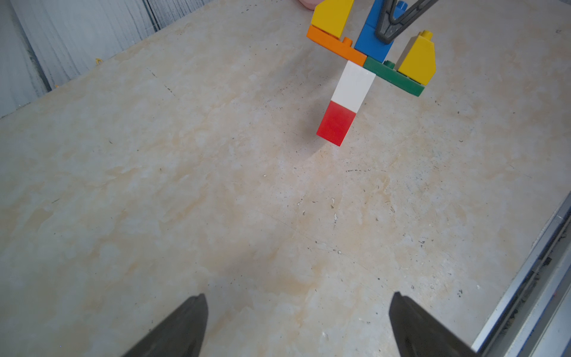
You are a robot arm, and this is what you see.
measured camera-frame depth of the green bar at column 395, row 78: 0.183 m
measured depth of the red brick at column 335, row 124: 0.242 m
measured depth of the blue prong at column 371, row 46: 0.175 m
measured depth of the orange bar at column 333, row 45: 0.176 m
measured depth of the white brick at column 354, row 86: 0.214 m
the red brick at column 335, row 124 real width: 0.033 m
